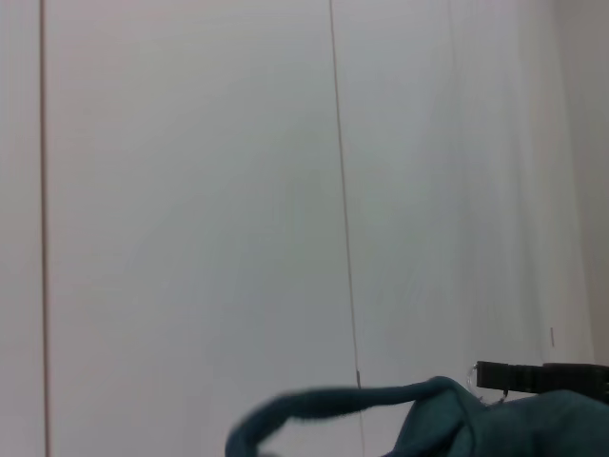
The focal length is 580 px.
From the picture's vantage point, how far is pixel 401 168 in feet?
2.689

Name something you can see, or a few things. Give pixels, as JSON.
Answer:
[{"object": "bag handle", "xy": [314, 405]}]

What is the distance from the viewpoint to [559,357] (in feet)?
4.212

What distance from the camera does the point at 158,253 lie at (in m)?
0.478

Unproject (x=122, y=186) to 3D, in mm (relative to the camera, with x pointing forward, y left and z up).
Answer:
(459, 139, 36)

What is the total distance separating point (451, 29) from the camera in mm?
1018

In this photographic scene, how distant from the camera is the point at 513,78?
1.253m

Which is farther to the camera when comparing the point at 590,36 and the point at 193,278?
the point at 590,36

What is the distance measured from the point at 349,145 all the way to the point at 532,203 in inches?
27.22

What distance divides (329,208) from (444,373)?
0.345 meters

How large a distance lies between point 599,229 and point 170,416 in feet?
4.647

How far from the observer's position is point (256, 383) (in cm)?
55.0

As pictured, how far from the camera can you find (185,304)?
19.45 inches

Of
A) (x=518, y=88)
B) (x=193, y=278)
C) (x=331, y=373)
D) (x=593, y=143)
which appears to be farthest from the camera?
(x=593, y=143)

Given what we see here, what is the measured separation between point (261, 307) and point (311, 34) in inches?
13.20

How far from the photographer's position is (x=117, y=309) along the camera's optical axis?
17.47 inches

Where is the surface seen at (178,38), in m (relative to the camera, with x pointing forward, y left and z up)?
(0.523, 0.108, 0.173)

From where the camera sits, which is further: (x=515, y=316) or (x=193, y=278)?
(x=515, y=316)
